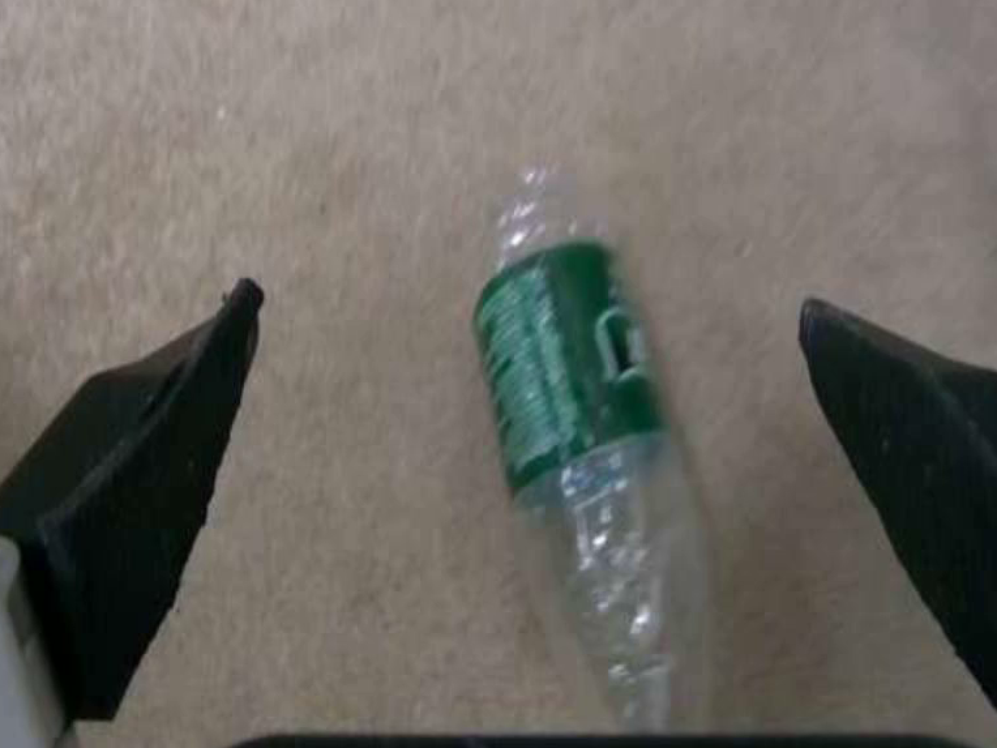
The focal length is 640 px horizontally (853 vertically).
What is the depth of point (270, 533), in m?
0.237
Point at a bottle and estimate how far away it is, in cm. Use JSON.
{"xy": [611, 524], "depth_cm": 18.4}
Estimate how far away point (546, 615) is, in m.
0.216
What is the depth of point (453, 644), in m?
0.216
